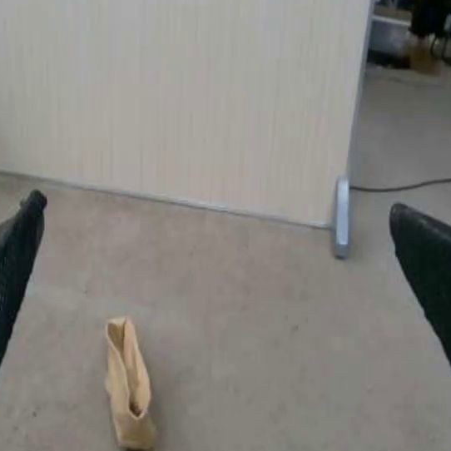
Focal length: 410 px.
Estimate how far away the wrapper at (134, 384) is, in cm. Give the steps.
Real span ≈ 6.9 cm
Opposite edges: (106, 390), (150, 381)
Span in pixels = √((150 - 106)² + (390 - 381)²) = 45 px
Depth = focal length · real span / span in pixels = 410 · 6.9 / 45 = 62.9 cm
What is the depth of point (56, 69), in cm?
115.5
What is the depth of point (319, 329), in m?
0.792
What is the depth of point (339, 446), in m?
0.592
